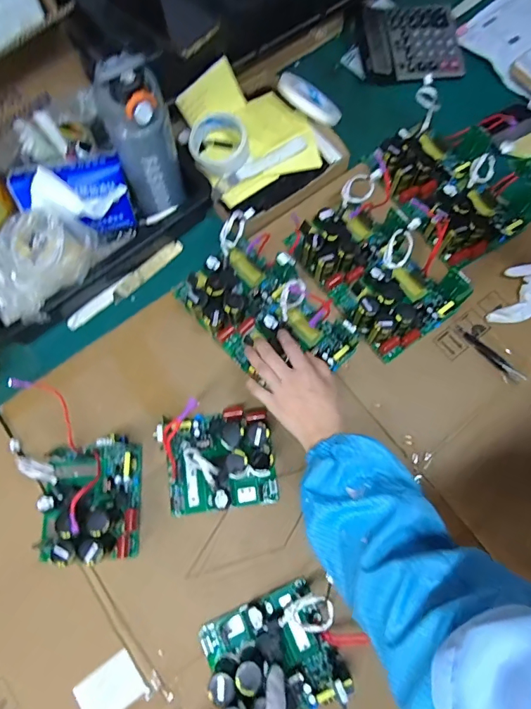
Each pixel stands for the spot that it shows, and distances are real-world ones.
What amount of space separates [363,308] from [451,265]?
7.17 inches

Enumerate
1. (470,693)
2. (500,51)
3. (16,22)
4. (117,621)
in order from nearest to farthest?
(470,693), (117,621), (16,22), (500,51)

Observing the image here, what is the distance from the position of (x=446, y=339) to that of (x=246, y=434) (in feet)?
1.040

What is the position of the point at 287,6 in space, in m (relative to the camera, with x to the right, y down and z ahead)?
(0.034, -0.546, 0.679)

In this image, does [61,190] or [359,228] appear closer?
[61,190]

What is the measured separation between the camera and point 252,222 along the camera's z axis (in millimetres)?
654

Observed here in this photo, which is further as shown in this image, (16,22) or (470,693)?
(16,22)

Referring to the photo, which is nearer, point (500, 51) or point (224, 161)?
point (224, 161)

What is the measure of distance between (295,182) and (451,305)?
30.7 centimetres

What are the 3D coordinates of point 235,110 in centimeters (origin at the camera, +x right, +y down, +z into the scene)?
(-4.8, -39.3, 69.7)

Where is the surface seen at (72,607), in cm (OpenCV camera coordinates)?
(-25.9, 33.9, 58.5)

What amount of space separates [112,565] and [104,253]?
417 millimetres

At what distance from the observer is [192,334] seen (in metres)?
0.627

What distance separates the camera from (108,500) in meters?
0.544

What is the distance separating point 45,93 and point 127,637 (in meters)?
0.753

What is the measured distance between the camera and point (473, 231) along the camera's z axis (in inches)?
24.19

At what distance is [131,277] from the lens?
2.156ft

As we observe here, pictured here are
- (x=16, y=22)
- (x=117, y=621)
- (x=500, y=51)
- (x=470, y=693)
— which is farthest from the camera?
(x=500, y=51)

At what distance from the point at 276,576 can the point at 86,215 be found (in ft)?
1.690

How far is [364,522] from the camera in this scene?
1.357ft

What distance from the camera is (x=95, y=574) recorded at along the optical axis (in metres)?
0.531

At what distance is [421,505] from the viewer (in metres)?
0.407

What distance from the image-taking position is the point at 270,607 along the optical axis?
1.698 ft
